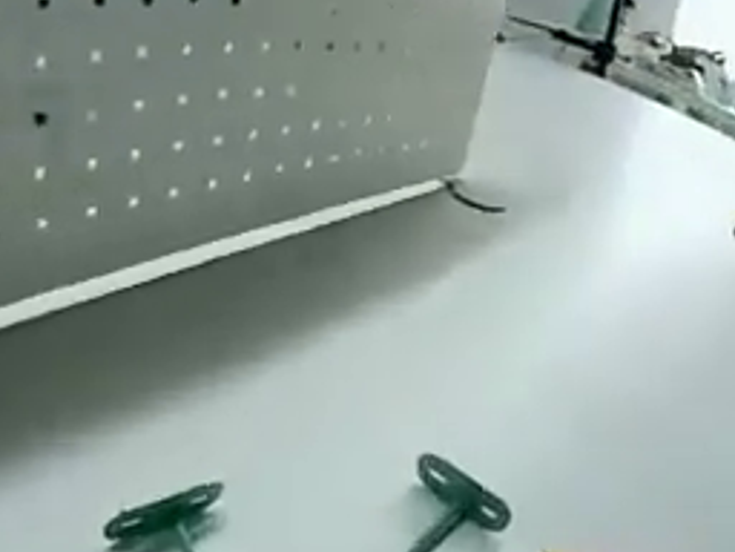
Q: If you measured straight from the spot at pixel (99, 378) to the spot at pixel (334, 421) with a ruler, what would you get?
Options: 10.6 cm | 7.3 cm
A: 10.6 cm
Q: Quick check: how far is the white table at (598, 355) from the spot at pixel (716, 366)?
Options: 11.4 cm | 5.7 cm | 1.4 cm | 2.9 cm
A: 11.4 cm
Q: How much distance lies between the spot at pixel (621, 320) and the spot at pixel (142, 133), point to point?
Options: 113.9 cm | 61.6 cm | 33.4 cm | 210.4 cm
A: 33.4 cm
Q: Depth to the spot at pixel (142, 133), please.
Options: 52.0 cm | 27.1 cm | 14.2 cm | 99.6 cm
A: 27.1 cm
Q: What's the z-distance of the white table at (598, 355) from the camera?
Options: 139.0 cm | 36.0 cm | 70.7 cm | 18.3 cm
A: 36.0 cm
